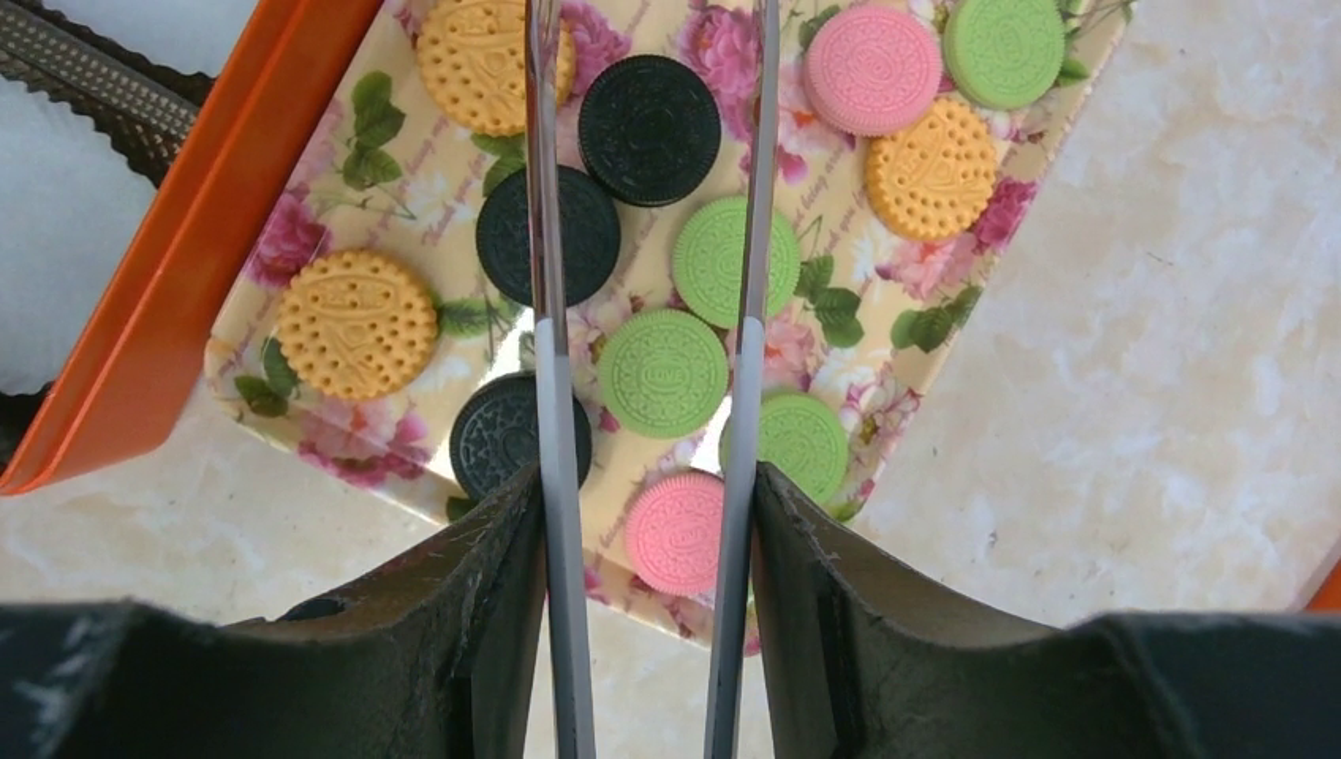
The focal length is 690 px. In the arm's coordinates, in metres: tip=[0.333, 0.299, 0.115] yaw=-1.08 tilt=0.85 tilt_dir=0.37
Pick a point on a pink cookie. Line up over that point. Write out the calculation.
Pink cookie: pixel (873, 56)
Going straight down, the gripper lands at: (621, 435)
Gap right in the image ≈ 0.082 m
Gap up in the image ≈ 0.128 m
Image right, in the arm's axes = (cos(yaw), sin(yaw)) = (cos(-1.08), sin(-1.08)) = (0.471, -0.882)
Image up, in the arm's axes = (-sin(yaw), cos(yaw)) = (0.882, 0.471)
Move = gap right * image right + gap up * image up = 0.082 * (0.471, -0.882) + 0.128 * (0.882, 0.471) = (0.152, -0.012) m
Target = tip + move = (0.333, 0.299) + (0.152, -0.012) = (0.485, 0.287) m
Length of the move = sqrt(0.152^2 + (-0.012)^2) = 0.152 m
Lined up before the move (within 0.02 m)? 0.152 >= 0.02, so no
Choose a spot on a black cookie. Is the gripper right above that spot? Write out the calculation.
Black cookie: pixel (649, 119)
Going straight down, the gripper lands at: (621, 435)
Gap right in the image ≈ 0.007 m
Gap up in the image ≈ 0.102 m
Image right, in the arm's axes = (cos(yaw), sin(yaw)) = (cos(-1.08), sin(-1.08)) = (0.471, -0.882)
Image up, in the arm's axes = (-sin(yaw), cos(yaw)) = (0.882, 0.471)
Move = gap right * image right + gap up * image up = 0.007 * (0.471, -0.882) + 0.102 * (0.882, 0.471) = (0.093, 0.042) m
Target = tip + move = (0.333, 0.299) + (0.093, 0.042) = (0.426, 0.341) m
Length of the move = sqrt(0.093^2 + 0.042^2) = 0.102 m
Lined up (within 0.02 m)? 0.102 >= 0.02, so no
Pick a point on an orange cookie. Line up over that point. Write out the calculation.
Orange cookie: pixel (933, 162)
Going straight down, the gripper lands at: (621, 435)
Gap right in the image ≈ 0.106 m
Gap up in the image ≈ 0.094 m
Image right, in the arm's axes = (cos(yaw), sin(yaw)) = (cos(-1.08), sin(-1.08)) = (0.471, -0.882)
Image up, in the arm's axes = (-sin(yaw), cos(yaw)) = (0.882, 0.471)
Move = gap right * image right + gap up * image up = 0.106 * (0.471, -0.882) + 0.094 * (0.882, 0.471) = (0.133, -0.049) m
Target = tip + move = (0.333, 0.299) + (0.133, -0.049) = (0.466, 0.250) m
Length of the move = sqrt(0.133^2 + (-0.049)^2) = 0.142 m
Lined up before the move (within 0.02 m)? 0.142 >= 0.02, so no
